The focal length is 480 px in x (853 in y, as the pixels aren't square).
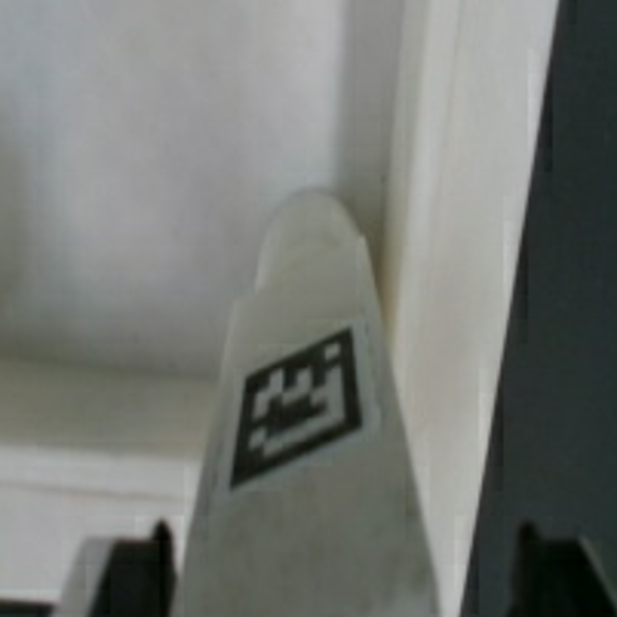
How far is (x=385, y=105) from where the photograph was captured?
5.18 inches

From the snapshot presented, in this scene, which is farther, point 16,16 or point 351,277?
point 16,16

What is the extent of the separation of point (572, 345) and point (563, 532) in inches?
1.59

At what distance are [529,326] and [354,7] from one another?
0.077 m

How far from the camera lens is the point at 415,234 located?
11.2 cm

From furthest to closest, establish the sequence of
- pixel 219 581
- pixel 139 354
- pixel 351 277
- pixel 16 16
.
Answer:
pixel 139 354
pixel 16 16
pixel 351 277
pixel 219 581

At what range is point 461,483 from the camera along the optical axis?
127mm

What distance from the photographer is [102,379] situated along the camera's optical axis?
0.142m

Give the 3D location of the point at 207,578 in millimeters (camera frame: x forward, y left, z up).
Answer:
(63, 13, -20)

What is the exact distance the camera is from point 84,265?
138 millimetres

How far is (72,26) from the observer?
0.408 feet

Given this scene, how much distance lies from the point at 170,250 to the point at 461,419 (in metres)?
0.083

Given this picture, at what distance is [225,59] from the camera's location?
127mm

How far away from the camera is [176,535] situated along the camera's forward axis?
12.6 centimetres

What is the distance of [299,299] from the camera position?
10.1cm

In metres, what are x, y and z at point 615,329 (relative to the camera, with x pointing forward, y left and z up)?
(0.152, -0.096, -0.004)

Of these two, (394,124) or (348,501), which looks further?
(394,124)

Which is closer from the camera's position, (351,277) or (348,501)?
(348,501)

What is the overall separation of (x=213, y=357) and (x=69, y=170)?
48 millimetres

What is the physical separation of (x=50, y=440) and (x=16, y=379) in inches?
0.93

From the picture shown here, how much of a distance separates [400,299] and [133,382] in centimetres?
8.0

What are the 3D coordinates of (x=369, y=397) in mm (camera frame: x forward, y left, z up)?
(74, -9, -8)

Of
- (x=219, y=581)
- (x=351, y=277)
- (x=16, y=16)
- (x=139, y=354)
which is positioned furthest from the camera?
(x=139, y=354)
